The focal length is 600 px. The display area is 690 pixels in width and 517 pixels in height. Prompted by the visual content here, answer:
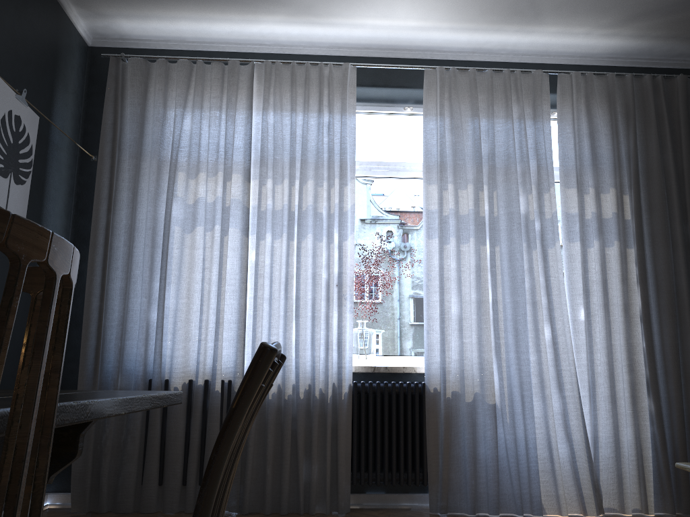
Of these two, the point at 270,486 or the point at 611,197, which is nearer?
the point at 270,486

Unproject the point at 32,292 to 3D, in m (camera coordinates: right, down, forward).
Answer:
(-0.26, 0.02, 0.50)

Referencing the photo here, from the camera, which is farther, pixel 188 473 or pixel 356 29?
pixel 356 29

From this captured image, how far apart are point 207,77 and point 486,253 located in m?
2.12

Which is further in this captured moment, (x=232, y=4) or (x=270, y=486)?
(x=232, y=4)

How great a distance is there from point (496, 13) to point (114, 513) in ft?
12.2

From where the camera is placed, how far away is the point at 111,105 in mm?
3770

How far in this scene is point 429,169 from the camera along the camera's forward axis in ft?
12.5

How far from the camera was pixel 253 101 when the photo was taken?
3.85 metres

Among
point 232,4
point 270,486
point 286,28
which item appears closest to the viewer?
point 270,486

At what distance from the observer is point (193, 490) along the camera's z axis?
11.1 feet

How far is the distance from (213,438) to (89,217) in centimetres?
162

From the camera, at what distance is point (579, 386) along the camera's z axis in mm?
3600

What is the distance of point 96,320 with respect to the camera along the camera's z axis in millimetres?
3535

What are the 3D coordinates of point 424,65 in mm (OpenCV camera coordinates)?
(524, -1330, 3924)

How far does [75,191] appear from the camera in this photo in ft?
12.6

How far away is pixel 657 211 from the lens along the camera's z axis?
3805mm

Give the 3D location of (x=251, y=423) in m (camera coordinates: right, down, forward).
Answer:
(-0.17, 0.27, 1.05)

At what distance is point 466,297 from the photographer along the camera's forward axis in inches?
143

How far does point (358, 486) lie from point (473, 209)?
6.07 feet

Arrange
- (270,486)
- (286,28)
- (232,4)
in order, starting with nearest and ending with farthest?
(270,486)
(232,4)
(286,28)

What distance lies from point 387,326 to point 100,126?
2310 mm

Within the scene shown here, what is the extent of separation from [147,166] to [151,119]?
32cm
